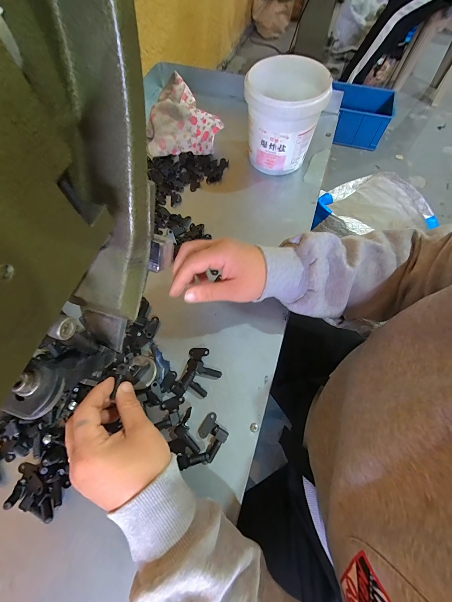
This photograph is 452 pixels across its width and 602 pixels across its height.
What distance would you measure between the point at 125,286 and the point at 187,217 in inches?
11.52

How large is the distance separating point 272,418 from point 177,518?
0.467 m

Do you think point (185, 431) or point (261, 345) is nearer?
point (185, 431)

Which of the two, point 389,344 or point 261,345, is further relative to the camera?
point 261,345

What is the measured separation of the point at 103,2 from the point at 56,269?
0.101 m

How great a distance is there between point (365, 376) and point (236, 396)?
0.485 ft

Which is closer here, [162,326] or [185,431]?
[185,431]

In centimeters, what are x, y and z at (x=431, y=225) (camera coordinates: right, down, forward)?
(62.0, -22.8, 78.1)

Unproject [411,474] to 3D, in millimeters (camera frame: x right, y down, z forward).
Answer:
(145, 135, 202)

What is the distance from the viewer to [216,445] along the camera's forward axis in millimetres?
287

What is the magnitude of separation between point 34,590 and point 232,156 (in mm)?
624

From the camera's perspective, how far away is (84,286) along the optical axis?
0.172 metres

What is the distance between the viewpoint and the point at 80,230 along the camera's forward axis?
0.109 meters

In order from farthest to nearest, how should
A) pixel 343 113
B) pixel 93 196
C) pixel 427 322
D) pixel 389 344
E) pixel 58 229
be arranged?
pixel 343 113, pixel 389 344, pixel 427 322, pixel 93 196, pixel 58 229

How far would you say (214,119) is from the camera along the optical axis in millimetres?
449

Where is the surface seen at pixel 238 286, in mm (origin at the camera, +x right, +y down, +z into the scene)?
(14, -16, 279)

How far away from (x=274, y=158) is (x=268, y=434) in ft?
1.941

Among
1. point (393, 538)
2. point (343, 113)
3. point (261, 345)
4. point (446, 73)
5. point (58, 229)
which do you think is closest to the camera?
point (58, 229)

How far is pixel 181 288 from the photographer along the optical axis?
0.286m

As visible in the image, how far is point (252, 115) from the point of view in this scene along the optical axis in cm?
38.9

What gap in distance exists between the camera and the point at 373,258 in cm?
30.7

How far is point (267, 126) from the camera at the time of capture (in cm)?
38.3

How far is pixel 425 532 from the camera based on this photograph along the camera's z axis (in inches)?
7.16
